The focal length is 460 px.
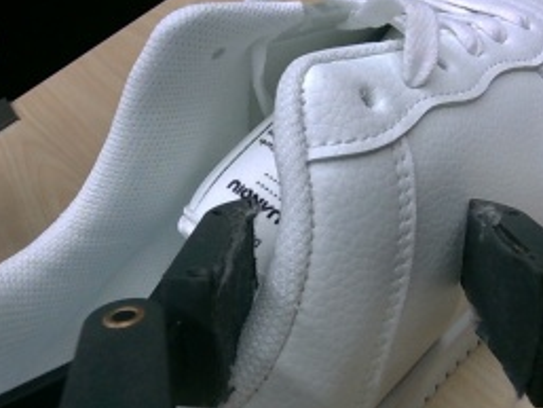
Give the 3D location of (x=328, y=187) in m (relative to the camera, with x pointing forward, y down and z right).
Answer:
(0.077, -0.003, 0.010)

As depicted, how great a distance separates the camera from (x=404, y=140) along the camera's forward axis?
0.085 meters

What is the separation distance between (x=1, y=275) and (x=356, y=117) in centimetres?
9.2

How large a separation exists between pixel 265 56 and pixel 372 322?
0.238 feet

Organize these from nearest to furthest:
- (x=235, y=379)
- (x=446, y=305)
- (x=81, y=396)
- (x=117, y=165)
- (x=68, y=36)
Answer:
(x=81, y=396) < (x=235, y=379) < (x=446, y=305) < (x=117, y=165) < (x=68, y=36)

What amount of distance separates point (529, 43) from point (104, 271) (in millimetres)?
133

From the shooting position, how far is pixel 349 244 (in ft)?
0.260

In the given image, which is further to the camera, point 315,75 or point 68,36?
point 68,36

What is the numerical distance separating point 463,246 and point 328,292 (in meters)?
0.030

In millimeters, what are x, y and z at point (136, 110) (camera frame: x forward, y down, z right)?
(114, -22, -32)

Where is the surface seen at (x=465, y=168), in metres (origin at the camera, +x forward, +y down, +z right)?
(0.096, -0.008, 0.042)

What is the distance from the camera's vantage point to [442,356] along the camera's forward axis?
12.3 cm

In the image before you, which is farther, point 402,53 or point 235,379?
point 402,53

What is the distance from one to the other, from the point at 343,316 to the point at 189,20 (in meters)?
0.073

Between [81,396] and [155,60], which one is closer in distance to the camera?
[81,396]

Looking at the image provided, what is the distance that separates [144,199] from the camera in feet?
0.412

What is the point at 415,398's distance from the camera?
128mm

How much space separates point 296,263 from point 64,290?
0.238ft

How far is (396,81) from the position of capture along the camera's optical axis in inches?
3.53

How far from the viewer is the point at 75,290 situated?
120 millimetres

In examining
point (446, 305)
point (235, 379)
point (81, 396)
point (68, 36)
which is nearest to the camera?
point (81, 396)

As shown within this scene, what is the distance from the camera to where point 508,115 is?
4.25 inches

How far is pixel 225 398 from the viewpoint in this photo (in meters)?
0.070
